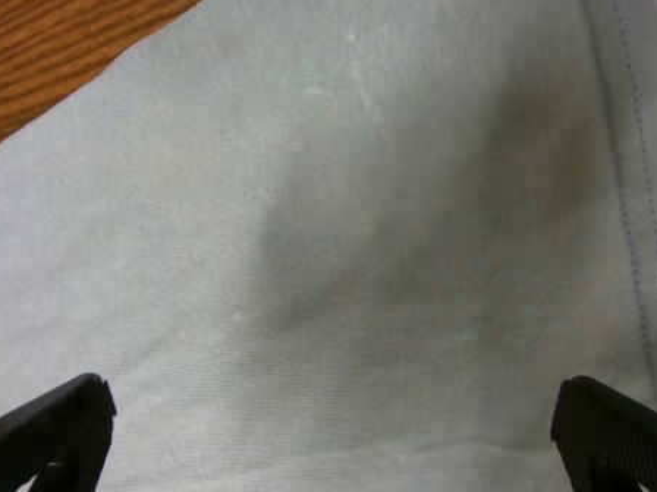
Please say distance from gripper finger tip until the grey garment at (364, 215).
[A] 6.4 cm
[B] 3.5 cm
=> A
